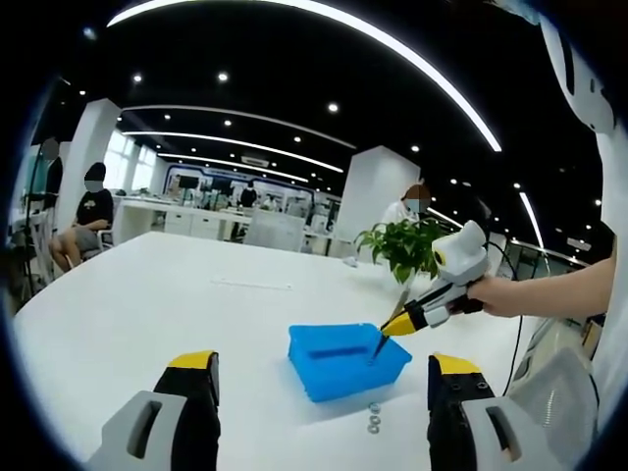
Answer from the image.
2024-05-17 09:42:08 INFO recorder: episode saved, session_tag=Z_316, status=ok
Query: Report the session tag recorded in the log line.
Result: The session tag is Z_316.
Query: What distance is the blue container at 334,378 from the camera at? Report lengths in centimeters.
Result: approximately 21.7cm
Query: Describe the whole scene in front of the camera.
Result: A large white table stands in an open office with a dark ceiling and curved strip lights. On it are an open blue container, a few small ring-like items and a leafy plant, while an arm at the right holds a white, black and yellow gripper over the container. A few people and more desks are visible in the background.
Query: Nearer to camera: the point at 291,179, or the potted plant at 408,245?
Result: the potted plant at 408,245
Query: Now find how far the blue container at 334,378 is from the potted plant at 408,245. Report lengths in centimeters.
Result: approximately 59.8cm
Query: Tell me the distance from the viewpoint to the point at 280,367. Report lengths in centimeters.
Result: approximately 27.7cm
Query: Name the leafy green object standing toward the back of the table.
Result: It is a plant with bushy green leaves.
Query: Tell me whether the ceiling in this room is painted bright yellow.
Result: No, it is black.
